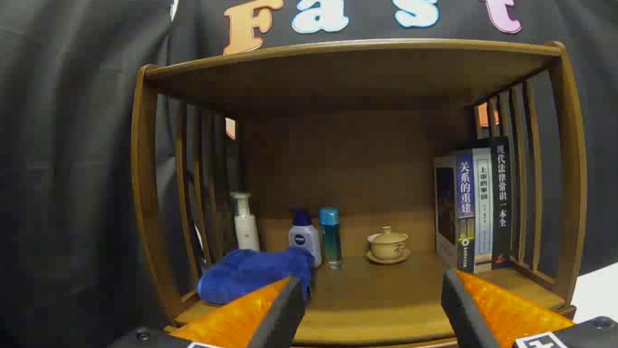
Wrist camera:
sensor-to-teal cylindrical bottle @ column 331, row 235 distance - 58.7 cm
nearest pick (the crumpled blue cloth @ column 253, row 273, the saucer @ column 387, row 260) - The crumpled blue cloth
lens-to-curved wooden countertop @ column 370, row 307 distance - 39.5 cm
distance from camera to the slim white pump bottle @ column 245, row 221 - 60.1 cm
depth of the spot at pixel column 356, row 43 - 30.9 cm
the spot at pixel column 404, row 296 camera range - 41.4 cm
